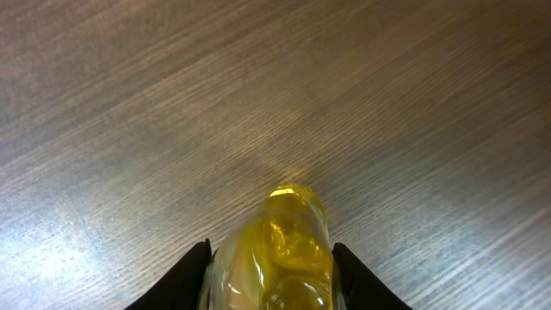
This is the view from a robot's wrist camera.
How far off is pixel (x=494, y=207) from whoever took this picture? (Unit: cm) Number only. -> 24
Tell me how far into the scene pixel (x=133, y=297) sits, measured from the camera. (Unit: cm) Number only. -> 22
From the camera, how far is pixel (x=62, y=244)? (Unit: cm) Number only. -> 22
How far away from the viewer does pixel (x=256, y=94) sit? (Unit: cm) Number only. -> 23
